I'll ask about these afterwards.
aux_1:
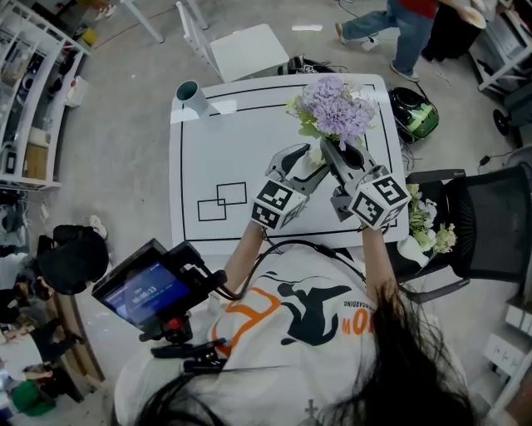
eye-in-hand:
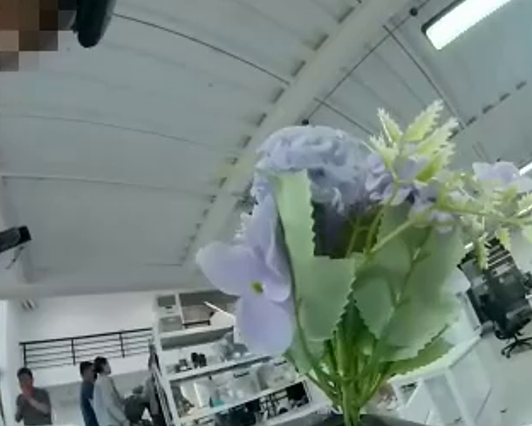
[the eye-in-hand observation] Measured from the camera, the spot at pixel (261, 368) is 2.5 m away.
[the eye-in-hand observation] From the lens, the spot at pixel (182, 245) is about 3.3 m away.
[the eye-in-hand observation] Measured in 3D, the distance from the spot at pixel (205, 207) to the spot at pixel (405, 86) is 2.2 m.
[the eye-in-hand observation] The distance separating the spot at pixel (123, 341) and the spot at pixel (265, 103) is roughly 8.2 m.
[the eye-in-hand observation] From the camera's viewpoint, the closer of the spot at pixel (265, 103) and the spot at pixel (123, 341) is the spot at pixel (265, 103).
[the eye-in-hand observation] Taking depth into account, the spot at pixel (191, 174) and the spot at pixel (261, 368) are 2.1 m apart.
